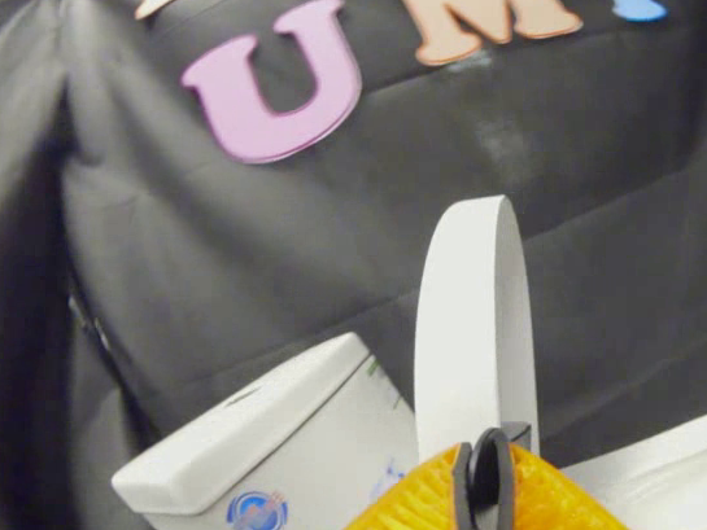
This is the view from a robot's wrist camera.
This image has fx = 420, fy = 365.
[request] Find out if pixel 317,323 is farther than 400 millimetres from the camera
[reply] yes
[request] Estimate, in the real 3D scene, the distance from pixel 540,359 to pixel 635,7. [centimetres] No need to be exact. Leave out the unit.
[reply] 86
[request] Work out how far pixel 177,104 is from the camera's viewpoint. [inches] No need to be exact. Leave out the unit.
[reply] 27
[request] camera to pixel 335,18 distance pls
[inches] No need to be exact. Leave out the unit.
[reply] 25
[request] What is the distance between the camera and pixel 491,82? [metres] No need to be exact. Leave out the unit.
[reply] 0.62
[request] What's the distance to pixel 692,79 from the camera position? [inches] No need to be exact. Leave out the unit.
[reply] 23
